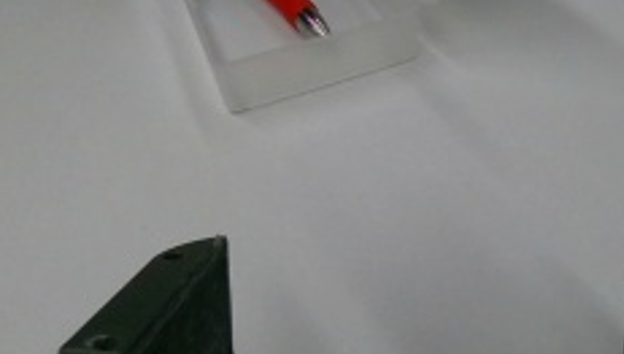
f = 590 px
the spot at pixel (538, 31) vs the spot at pixel (401, 136) closest: spot at pixel (401, 136)
deeper object, the spot at pixel (174, 174) vs the spot at pixel (552, 258): spot at pixel (174, 174)
the spot at pixel (41, 106) to the spot at pixel (538, 31) dist (metres): 0.18
depth reading for the spot at pixel (449, 241) (metres): 0.15
3D distance between the spot at pixel (401, 136) and the spot at pixel (552, 258) (metres): 0.06
